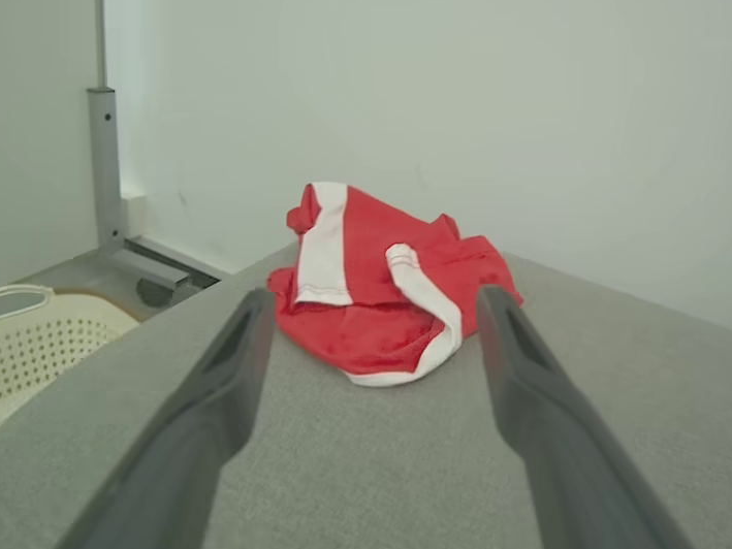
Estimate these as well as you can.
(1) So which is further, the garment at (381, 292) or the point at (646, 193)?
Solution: The point at (646, 193).
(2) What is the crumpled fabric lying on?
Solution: The crumpled fabric is lying on a grey surface.
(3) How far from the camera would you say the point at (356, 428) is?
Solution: ~29.1 cm.
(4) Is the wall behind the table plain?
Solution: Yes, it's plain.
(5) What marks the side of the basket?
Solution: The basket's side is dotted with small holes.
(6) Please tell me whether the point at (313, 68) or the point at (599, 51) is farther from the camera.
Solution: The point at (313, 68).
